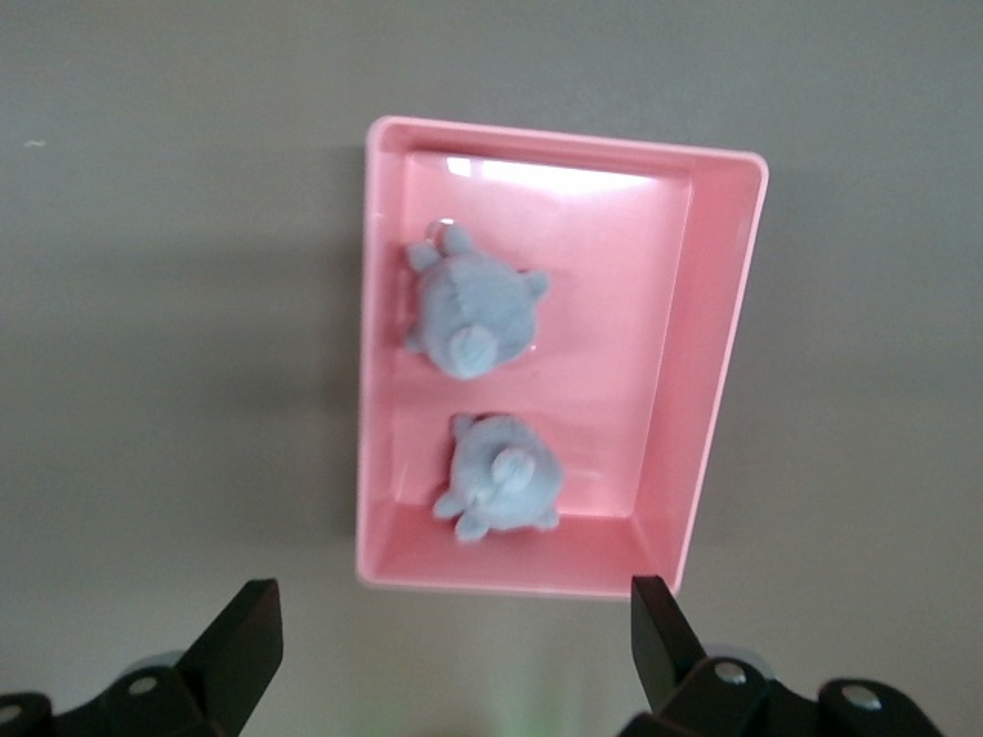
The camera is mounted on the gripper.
Given the gripper's current pointing direction, how far ahead of the fingertips is the pink bin located at 676,355 in cm? Roughly is fine.
Answer:
Roughly 31cm
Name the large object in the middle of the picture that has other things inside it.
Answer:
It is a pink rectangular plastic bin.
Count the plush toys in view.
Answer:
There are two plush toys.
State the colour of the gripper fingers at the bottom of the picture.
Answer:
Black
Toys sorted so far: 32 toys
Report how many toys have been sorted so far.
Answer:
So far, 32 toys have been sorted.
The pink bin located at 676,355 right of the gripper? Yes or no?
Answer:
Yes
